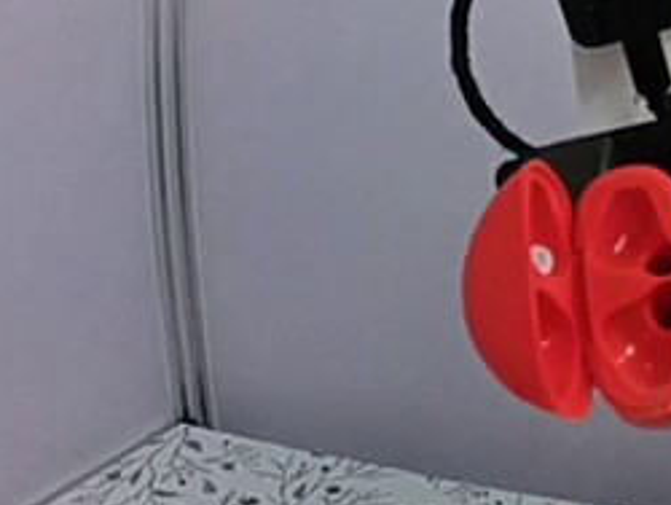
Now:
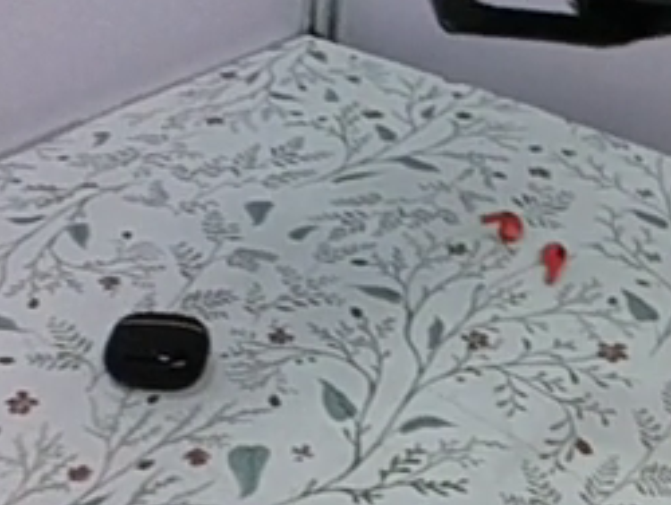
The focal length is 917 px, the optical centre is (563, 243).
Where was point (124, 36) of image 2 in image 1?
[12, 452]
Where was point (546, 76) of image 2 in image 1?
[405, 434]
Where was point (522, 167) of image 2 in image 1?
out of view
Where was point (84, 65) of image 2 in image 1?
out of view
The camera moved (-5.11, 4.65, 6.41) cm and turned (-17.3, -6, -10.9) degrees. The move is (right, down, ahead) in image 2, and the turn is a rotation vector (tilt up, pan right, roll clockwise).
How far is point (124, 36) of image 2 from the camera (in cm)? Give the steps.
In image 1: (12, 452)
Lens distortion: too large to triangulate
Estimated depth: about 67.7 cm
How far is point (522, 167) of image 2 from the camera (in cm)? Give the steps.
In image 1: out of view, so can't triangulate
Estimated depth: about 67.7 cm
